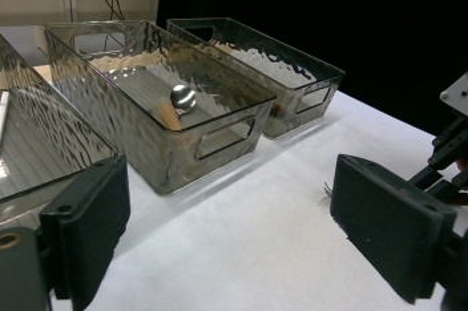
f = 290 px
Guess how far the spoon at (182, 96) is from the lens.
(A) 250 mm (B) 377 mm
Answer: (B) 377 mm
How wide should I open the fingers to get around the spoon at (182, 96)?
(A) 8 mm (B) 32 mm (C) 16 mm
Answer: (B) 32 mm
